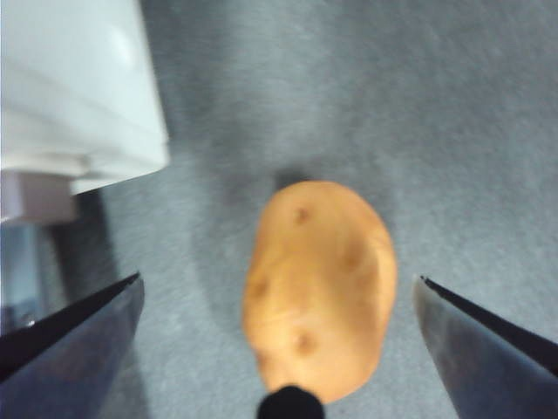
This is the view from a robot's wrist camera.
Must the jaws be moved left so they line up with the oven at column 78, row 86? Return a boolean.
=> true
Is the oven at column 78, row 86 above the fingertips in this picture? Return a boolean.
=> true
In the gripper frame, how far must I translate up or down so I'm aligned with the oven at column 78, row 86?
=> up: 63 mm
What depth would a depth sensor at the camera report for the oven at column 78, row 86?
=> 125 mm
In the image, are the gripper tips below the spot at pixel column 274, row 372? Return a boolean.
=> false
